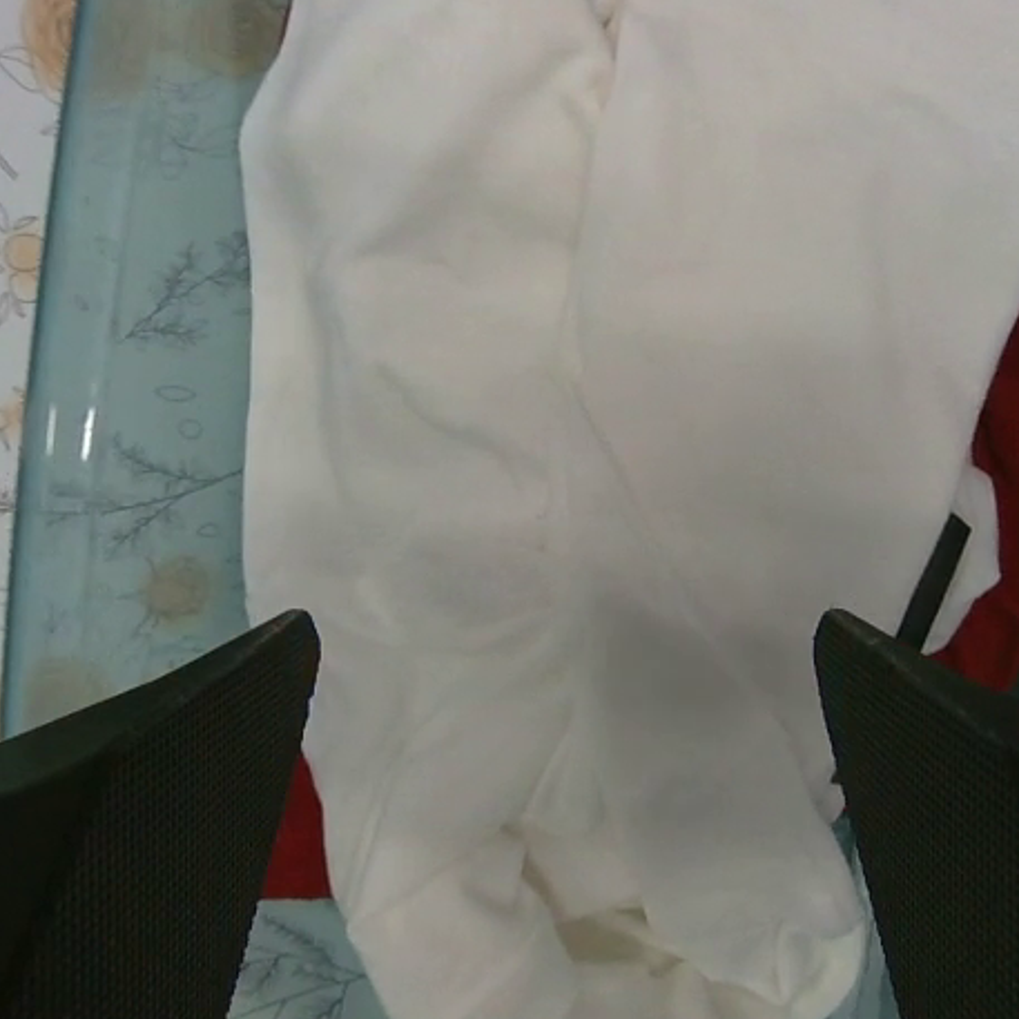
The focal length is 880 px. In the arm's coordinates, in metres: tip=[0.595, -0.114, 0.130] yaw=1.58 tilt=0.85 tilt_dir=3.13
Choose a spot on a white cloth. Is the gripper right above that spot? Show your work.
White cloth: at (643, 273)
Going straight down, the gripper lands at: (561, 590)
Offset right in the picture ≈ 0.018 m
Offset up in the picture ≈ 0.072 m
Picture right, in the arm's axes = (cos(yaw), sin(yaw)) = (cos(1.58), sin(1.58)) = (-0.009, 1.000)
Picture up, in the arm's axes = (-sin(yaw), cos(yaw)) = (-1.000, -0.009)
Move = offset right × picture right + offset up × picture up = 0.018 × (-0.009, 1.000) + 0.072 × (-1.000, -0.009) = (-0.072, 0.017) m
New position = tip + move = (0.595, -0.114) + (-0.072, 0.017) = (0.523, -0.097) m
Length of the move = √((-0.072)² + 0.017²) = 0.074 m
Lined up (within 0.02 m)? 0.074 ≥ 0.02, so no
